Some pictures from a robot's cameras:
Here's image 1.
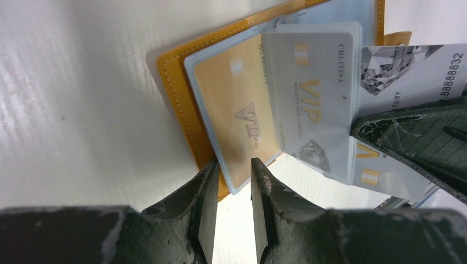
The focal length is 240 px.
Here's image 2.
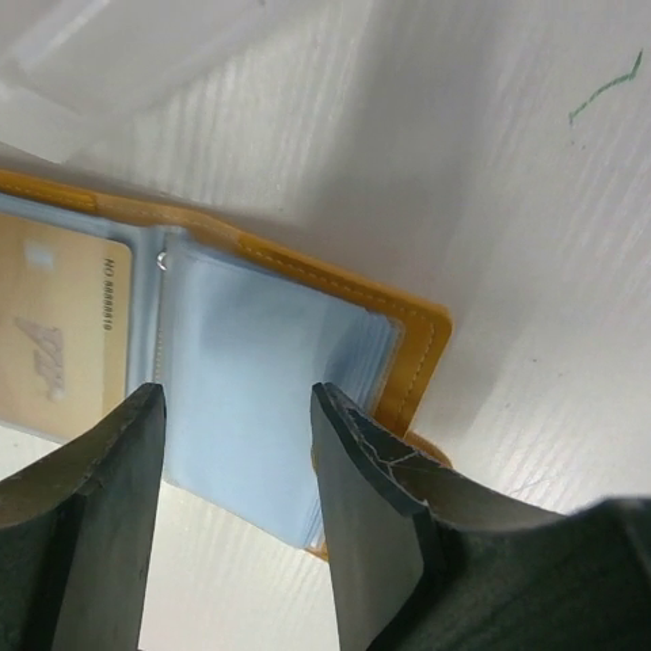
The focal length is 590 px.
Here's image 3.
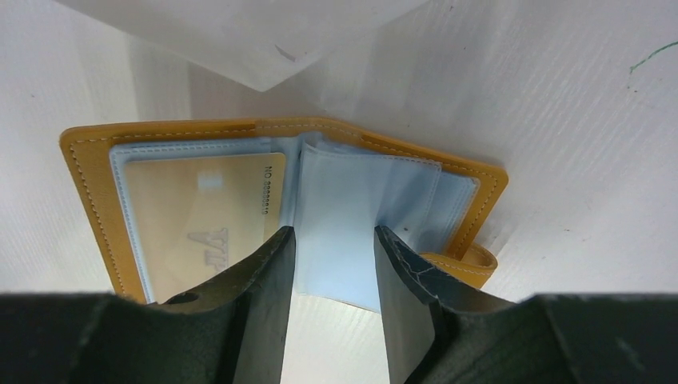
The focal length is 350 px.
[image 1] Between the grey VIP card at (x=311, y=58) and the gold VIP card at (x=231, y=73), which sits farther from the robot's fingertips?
grey VIP card
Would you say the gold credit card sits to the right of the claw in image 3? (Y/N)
N
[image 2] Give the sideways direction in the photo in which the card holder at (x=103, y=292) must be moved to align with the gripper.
right
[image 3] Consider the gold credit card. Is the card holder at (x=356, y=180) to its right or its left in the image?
right
